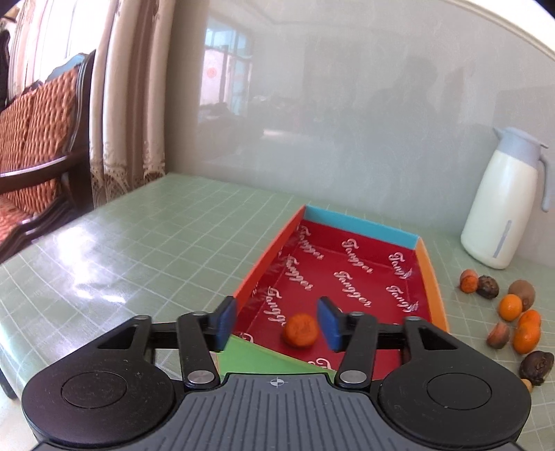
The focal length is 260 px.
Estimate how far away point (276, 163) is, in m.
0.57
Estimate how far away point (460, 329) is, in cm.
24.3
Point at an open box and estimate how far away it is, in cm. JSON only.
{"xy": [350, 273], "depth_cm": 32.0}
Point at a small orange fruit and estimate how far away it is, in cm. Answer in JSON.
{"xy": [300, 330], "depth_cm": 20.5}
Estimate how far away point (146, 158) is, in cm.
58.7
